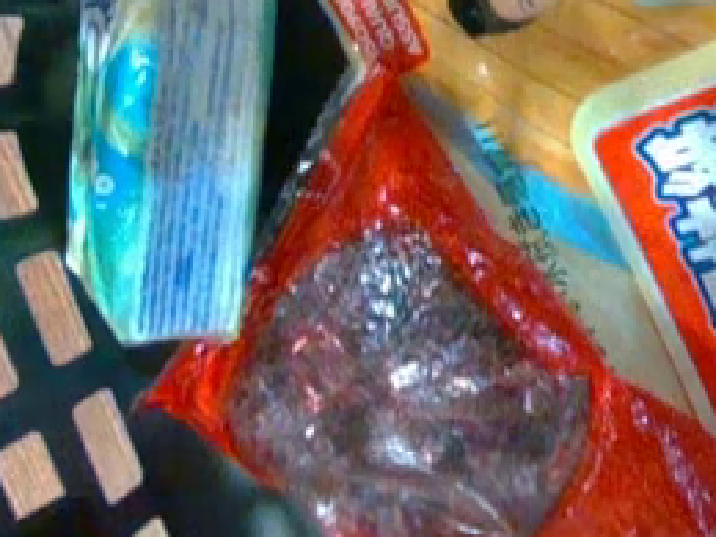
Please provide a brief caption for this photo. Assorted colourful packages close together
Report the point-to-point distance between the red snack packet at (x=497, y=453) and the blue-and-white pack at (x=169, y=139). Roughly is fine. Approximately 9 cm.
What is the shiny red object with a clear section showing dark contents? It is a plastic packet with a transparent window.
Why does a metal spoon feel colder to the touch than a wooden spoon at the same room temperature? Metal conducts heat away from the hand more quickly than wood does.
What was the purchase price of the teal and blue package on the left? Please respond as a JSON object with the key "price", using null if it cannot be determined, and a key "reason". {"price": null, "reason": "The purchase price cannot be determined from the photo."}
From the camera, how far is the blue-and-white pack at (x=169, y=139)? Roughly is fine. It's roughly 18 cm from the lens.
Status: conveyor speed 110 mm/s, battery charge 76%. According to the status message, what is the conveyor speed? 110 mm/s
